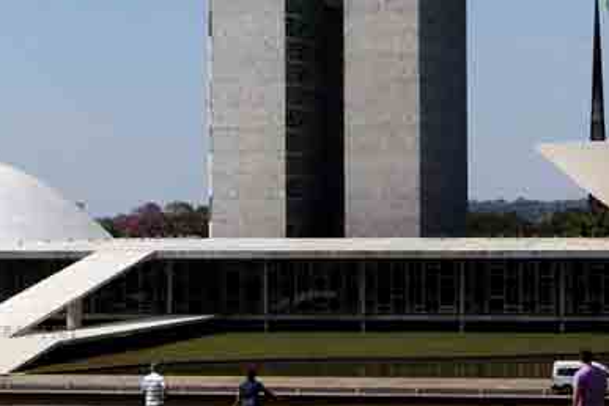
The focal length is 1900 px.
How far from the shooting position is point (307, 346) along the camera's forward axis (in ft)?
245

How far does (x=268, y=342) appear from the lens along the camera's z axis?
77.3 metres

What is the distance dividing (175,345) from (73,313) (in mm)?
5439

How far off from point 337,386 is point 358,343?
24.0 meters

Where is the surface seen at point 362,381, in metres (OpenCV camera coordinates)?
(1.62, 4.96, 52.84)

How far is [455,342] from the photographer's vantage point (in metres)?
76.6

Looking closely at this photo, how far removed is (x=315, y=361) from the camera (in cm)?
6603

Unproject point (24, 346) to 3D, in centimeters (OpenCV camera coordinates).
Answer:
(-943, 485, 6467)

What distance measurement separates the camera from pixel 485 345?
245ft

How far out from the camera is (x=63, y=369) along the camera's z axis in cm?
6205

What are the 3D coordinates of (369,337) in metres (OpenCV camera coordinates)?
(2.72, 5.65, 79.83)

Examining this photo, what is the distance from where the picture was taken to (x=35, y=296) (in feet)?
262

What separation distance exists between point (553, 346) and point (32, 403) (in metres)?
28.4

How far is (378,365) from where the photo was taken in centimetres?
6356

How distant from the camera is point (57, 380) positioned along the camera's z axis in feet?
184
